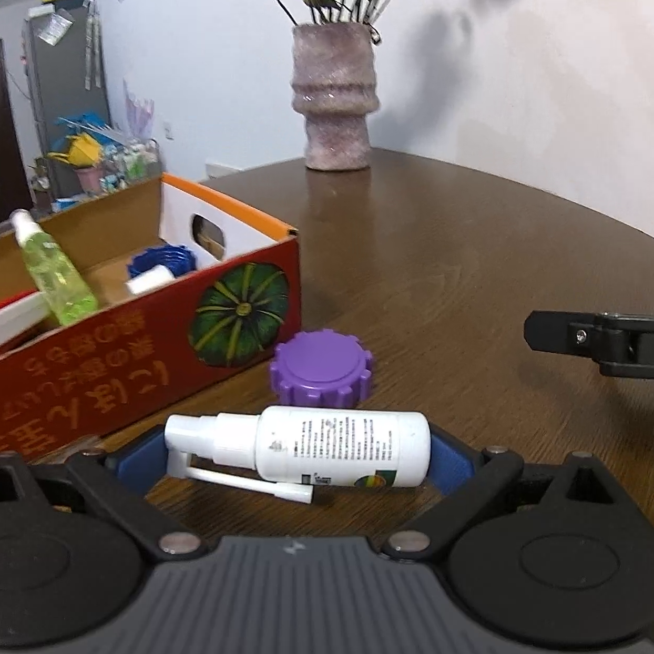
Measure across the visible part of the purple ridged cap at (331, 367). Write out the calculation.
Real span ≈ 5.2 cm
Endpoints: (269, 366), (371, 369)
Span in pixels = √((371 − 269)² + (369 − 366)²) = 102 px
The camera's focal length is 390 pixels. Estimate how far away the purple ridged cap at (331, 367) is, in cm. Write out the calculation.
Distance = focal length × real span / span in pixels = 390 × 5.2 / 102 = 19.9 cm
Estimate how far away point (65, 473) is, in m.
0.084
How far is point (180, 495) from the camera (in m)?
0.158
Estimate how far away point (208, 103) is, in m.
1.254
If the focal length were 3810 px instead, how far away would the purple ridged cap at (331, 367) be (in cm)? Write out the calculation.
Distance = focal length × real span / span in pixels = 3810 × 5.2 / 102 = 194.2 cm
